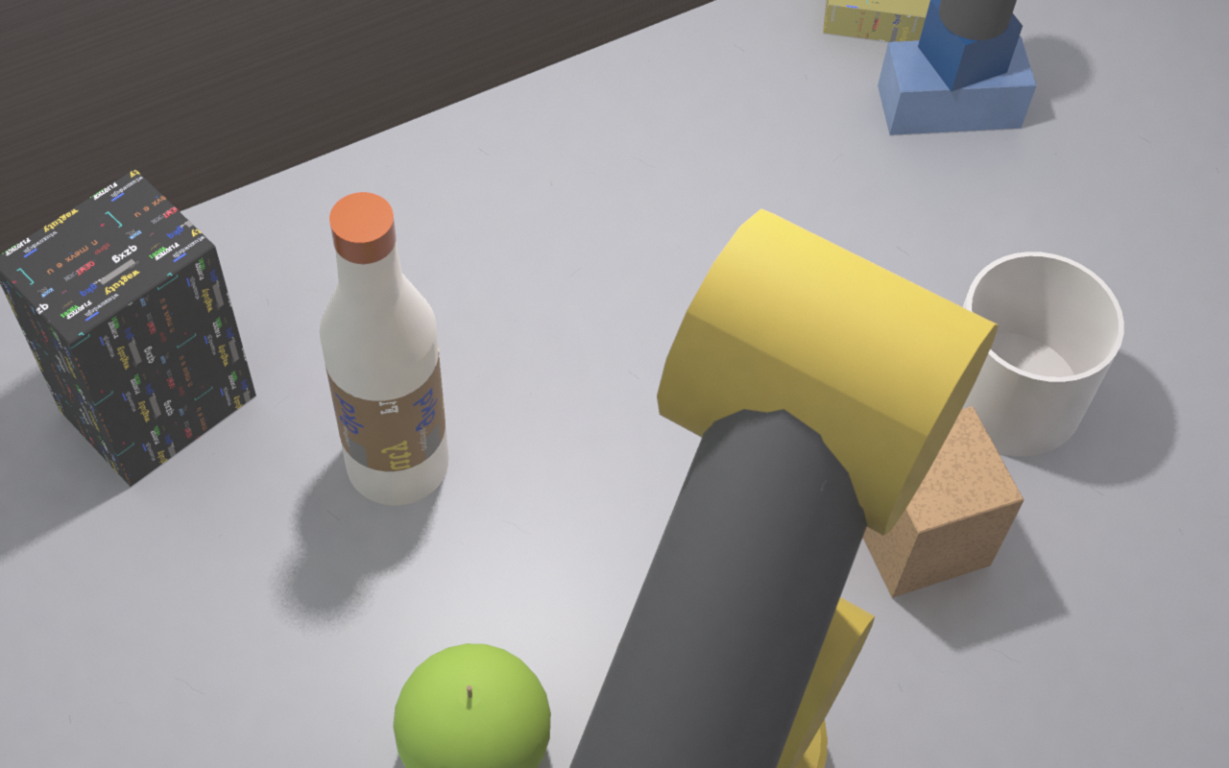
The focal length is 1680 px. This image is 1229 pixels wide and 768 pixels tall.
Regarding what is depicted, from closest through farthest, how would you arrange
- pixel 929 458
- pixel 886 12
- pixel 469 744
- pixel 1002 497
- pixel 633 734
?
pixel 633 734, pixel 929 458, pixel 469 744, pixel 1002 497, pixel 886 12

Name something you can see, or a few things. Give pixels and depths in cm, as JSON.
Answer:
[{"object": "block", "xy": [966, 54], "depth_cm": 106.7}, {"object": "mug", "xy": [1045, 340], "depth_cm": 103.6}]

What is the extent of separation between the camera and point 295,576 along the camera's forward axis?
941 mm

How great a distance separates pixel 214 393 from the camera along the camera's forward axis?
96.7 centimetres

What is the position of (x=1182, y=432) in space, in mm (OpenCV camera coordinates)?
(343, 29, 1013)

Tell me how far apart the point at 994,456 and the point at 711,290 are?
0.384m

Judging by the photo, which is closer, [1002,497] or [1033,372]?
[1002,497]

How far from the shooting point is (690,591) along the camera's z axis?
55.4 cm

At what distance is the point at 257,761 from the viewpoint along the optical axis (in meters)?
0.883

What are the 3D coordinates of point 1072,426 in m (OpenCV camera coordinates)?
(0.271, 0.025, 0.990)

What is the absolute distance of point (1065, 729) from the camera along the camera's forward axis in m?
0.909

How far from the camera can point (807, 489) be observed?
55.8 cm

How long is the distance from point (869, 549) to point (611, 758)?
0.442 meters

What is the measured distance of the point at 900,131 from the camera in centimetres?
112.7

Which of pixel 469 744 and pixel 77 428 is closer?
pixel 469 744

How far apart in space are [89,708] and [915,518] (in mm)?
451

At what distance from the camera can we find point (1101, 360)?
3.210 feet

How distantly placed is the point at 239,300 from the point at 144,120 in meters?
0.454
